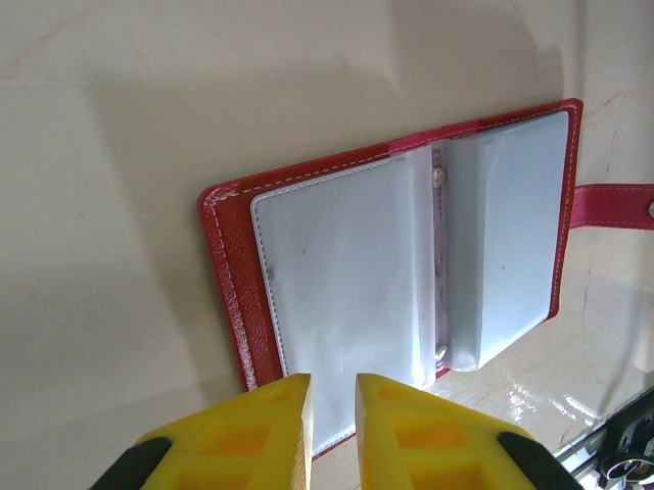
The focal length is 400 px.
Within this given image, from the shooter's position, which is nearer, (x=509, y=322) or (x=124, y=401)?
(x=124, y=401)

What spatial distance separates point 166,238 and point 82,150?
27 mm

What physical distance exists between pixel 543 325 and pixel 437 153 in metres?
0.134

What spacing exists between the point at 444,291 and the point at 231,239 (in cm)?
8.5

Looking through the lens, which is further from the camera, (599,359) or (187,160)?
(599,359)

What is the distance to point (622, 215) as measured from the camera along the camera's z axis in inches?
7.42

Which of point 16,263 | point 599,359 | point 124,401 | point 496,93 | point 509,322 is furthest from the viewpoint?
point 599,359

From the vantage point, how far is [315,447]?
13.9 cm

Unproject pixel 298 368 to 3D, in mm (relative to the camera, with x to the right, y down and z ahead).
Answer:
(-9, 39, 125)

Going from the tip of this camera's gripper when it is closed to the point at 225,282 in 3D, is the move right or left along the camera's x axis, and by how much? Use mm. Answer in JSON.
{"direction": "left", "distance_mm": 29}

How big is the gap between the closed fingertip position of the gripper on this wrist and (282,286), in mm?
34

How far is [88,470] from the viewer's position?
4.19 inches

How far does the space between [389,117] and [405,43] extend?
0.072 ft

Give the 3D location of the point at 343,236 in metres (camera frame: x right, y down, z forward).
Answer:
(0.005, -0.002, 0.118)

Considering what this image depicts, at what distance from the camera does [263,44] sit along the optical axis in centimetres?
9.8

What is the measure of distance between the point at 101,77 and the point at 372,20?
72 millimetres

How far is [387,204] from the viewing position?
12.3 centimetres

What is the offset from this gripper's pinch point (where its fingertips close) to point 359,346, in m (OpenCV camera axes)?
(0.009, 0.000, 0.042)

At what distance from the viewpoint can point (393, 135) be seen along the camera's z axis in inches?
4.98

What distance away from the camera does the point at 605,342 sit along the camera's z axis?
26.3 centimetres

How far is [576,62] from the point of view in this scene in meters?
0.164

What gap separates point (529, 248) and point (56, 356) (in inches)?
6.49

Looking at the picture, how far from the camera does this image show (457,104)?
0.136 meters

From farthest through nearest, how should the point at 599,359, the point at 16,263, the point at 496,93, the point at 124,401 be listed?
the point at 599,359 > the point at 496,93 > the point at 124,401 > the point at 16,263

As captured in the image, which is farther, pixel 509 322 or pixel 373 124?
pixel 509 322

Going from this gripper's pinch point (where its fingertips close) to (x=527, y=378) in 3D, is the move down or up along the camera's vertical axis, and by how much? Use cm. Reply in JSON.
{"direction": "down", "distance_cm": 3.9}

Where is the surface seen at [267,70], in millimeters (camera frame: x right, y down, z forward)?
(-15, -44, 101)
